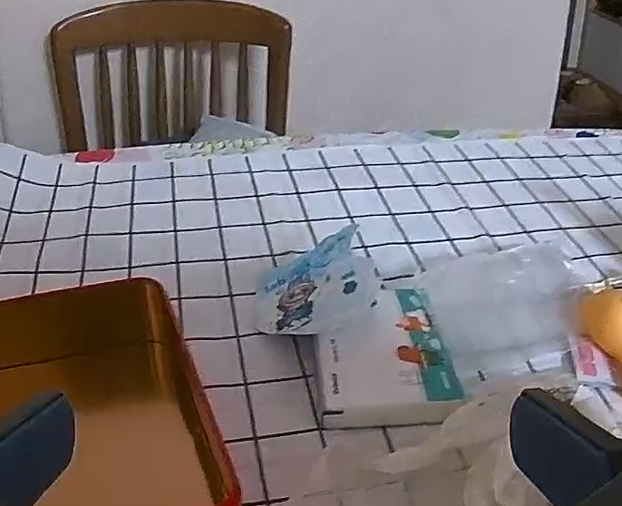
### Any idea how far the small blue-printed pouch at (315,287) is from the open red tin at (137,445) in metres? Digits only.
0.161

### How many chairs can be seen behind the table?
One chair.

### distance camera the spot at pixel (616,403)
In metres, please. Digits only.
0.408

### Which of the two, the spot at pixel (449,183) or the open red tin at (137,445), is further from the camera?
spot at pixel (449,183)

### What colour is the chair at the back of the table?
The chair is brown.

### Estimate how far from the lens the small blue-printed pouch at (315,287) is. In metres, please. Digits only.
0.461

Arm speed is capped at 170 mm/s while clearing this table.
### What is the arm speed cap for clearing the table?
The arm speed cap is 170 mm/s.

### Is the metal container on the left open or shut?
It is open, with its inside showing.

